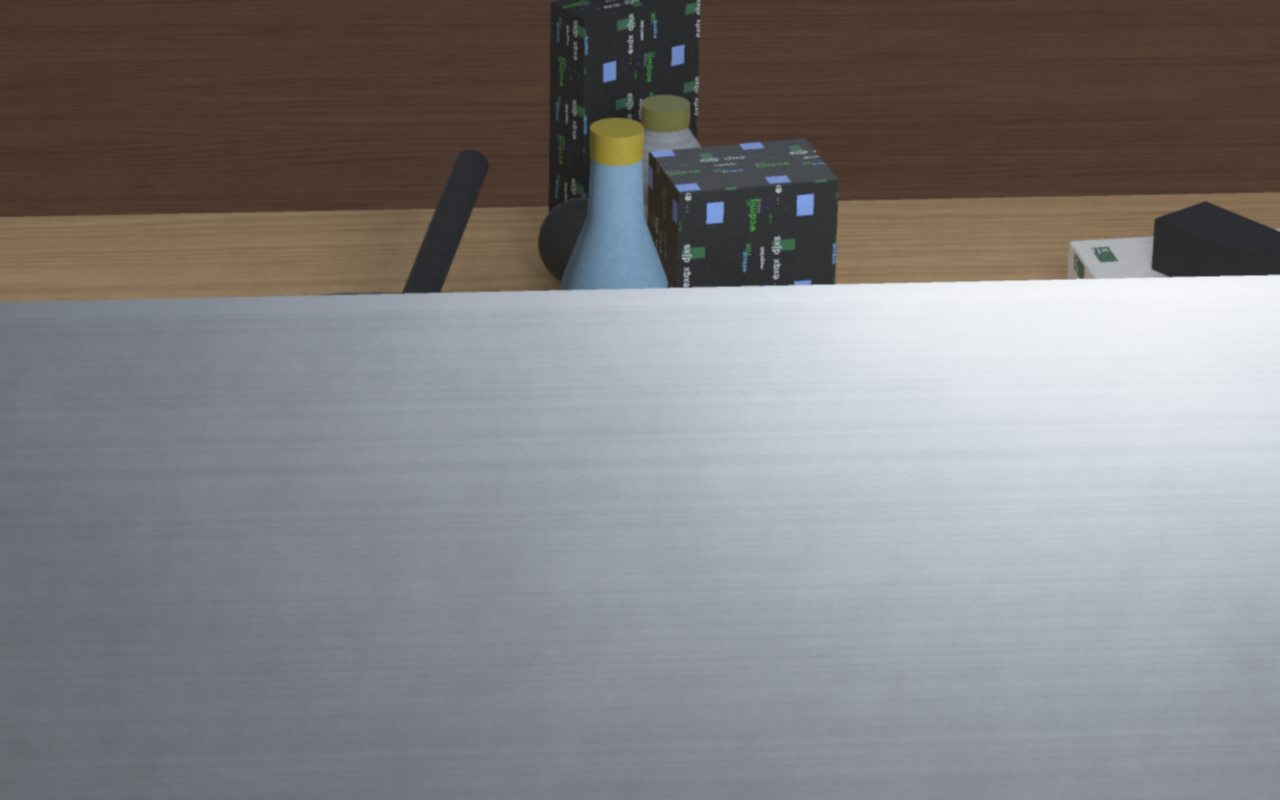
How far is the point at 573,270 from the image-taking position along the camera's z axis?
2.89 meters

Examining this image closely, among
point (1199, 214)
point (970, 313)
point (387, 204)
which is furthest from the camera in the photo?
point (387, 204)

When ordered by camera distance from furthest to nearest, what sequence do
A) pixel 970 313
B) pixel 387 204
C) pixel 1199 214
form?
pixel 387 204 > pixel 1199 214 > pixel 970 313

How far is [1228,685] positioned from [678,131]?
0.71 metres

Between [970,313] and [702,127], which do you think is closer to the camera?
[970,313]

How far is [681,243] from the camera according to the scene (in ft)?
9.74

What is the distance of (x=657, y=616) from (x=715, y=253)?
49.1 cm

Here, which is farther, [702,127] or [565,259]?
[702,127]

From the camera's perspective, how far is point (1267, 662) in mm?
2568

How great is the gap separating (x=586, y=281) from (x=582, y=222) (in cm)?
33.8

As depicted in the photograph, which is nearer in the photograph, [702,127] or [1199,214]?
[1199,214]

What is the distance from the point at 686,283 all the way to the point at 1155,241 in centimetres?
33.0

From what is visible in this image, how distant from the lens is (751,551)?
2.52 metres

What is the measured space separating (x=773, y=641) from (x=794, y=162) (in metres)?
0.53

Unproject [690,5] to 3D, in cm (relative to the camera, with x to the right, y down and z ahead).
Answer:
(3.2, -25.0, 325.6)

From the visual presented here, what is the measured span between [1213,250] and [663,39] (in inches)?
15.32

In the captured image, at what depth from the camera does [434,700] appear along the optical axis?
2.53 metres

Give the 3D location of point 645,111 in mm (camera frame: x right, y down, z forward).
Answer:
(3, -177, 3149)

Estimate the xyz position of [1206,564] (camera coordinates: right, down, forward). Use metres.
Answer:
(0.280, 0.081, 2.541)

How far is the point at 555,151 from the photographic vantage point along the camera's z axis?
3.27 metres

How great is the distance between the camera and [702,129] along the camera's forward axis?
5.36m

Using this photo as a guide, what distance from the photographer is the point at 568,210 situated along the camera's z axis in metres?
3.22

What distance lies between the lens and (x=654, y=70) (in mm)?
3257
